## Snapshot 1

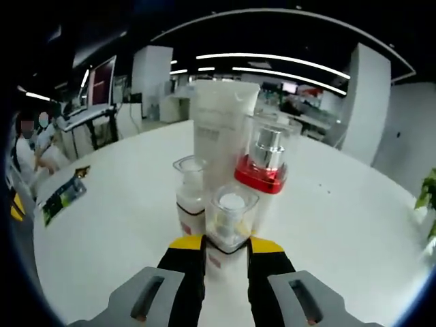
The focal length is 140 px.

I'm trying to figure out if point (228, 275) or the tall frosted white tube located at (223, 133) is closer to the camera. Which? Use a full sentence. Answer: Out of point (228, 275) and the tall frosted white tube located at (223, 133), closest to the camera is the tall frosted white tube located at (223, 133).
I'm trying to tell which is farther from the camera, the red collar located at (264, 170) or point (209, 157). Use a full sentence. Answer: Between point (209, 157) and the red collar located at (264, 170), the one that lies farther from the camera is point (209, 157).
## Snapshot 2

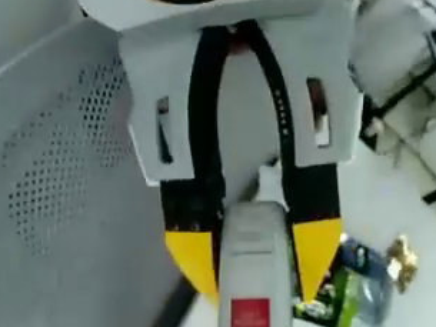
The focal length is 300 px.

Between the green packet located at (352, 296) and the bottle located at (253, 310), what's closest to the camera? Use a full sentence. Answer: Of the green packet located at (352, 296) and the bottle located at (253, 310), the camera is closer to the bottle.
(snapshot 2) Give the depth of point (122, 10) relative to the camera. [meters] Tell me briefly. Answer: Measured from the camera, point (122, 10) is 0.076m away.
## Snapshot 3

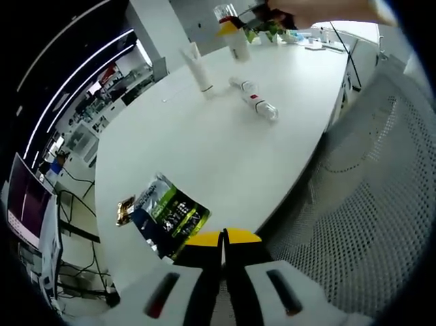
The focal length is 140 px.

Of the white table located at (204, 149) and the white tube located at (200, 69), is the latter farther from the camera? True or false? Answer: True.
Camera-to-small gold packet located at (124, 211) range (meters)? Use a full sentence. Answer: The depth at the small gold packet located at (124, 211) is 0.257m.
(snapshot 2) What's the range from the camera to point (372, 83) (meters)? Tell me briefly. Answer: The depth at point (372, 83) is 1.516m.
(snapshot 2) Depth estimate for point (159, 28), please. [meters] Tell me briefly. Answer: The camera sees point (159, 28) at a depth of 0.099m.
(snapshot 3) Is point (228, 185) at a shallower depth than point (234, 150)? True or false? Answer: True.
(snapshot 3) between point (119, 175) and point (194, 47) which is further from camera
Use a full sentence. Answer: Of the pair point (119, 175) and point (194, 47), the one farther out is point (119, 175).
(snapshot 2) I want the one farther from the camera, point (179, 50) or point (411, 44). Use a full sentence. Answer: Between point (179, 50) and point (411, 44), the more distant from the lens is point (411, 44).
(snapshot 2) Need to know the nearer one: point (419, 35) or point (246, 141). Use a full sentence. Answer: Between point (419, 35) and point (246, 141), the lens is nearest to point (246, 141).
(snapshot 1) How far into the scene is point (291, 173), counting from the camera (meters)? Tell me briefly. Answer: Measured from the camera, point (291, 173) is 0.368m away.
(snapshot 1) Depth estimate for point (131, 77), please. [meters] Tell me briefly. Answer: Point (131, 77) has a depth from the camera of 2.923m.
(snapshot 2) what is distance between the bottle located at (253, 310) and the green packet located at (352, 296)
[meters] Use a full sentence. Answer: Taking depth into account, the bottle located at (253, 310) and the green packet located at (352, 296) are 0.241m apart.
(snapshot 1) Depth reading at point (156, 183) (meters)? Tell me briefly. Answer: Point (156, 183) is at a depth of 0.269m.
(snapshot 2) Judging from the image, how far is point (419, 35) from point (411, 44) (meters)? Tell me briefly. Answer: The estimated distance from point (411, 44) to point (419, 35) is 0.078m.
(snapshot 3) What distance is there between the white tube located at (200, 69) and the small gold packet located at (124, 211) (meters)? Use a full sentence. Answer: The 3D distance between the white tube located at (200, 69) and the small gold packet located at (124, 211) comes to 0.406m.
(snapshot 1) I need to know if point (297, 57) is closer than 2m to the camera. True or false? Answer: False.
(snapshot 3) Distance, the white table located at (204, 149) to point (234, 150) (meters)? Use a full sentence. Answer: The segment joining the white table located at (204, 149) and point (234, 150) has a length of 0.061m.
